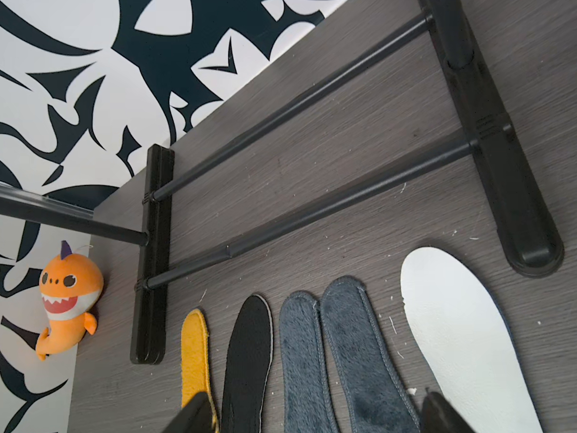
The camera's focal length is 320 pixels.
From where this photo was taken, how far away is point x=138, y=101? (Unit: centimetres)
63.6 centimetres or so.
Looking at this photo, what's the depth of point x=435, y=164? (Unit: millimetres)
It's 292 millimetres away.
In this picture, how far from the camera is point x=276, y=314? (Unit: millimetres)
I'd say 407 millimetres.
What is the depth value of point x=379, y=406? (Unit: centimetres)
29.0 centimetres or so.
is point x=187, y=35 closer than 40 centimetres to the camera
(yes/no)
No
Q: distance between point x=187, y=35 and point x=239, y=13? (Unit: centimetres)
Roughly 9.2 centimetres.
